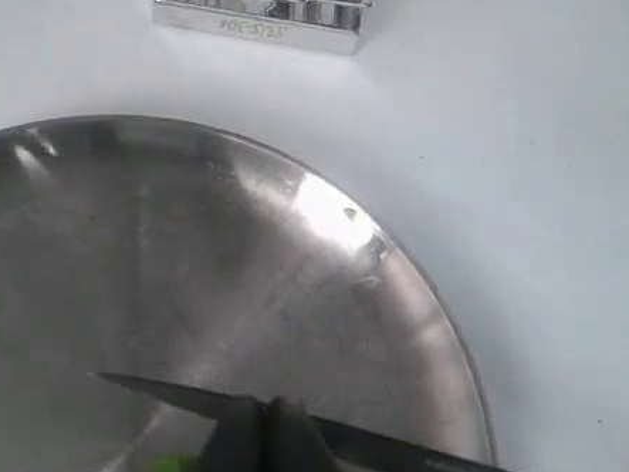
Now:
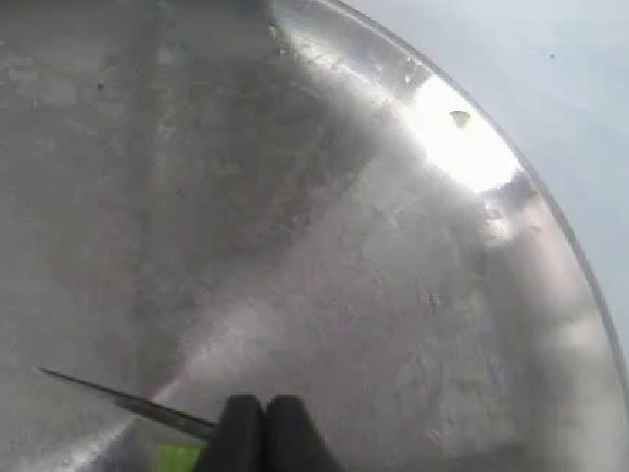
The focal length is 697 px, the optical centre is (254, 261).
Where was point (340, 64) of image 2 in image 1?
[260, 183]
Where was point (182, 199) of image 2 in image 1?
[157, 287]
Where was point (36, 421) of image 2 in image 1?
[67, 454]
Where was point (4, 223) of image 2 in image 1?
[33, 319]
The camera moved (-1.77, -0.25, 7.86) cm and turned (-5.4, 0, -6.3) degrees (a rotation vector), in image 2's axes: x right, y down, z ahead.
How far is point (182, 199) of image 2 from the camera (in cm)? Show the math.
Match in image 1: (157, 287)
Lens distortion: small
With the camera's turn undone = (157, 287) rotated by (5.4, 0, 6.3) degrees = (158, 211)
Shift in x = 158 - 182 = -24 px
Pixels from centre = 158 - 254 = -96 px
Depth = (focal length * move right - pixels from centre * move ahead) / shift = (697 * (-1.77) - (-96) * 7.86) / (-24) = (-1233.69 - (-754.56)) / (-24) = -479.13 / (-24) = 20.0 cm
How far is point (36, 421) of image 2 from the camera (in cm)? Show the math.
Match in image 1: (67, 454)
Lens distortion: small
With the camera's turn undone = (67, 454) rotated by (5.4, 0, 6.3) degrees = (55, 364)
Shift in y = 364 - 421 = -57 px
Pixels from centre = 364 - 261 = 103 px
Depth = (focal length * move down - pixels from centre * move ahead) / shift = (697 * (-0.25) - 103 * 7.86) / (-57) = (-174.25 - 809.58) / (-57) = -983.83 / (-57) = 17.3 cm
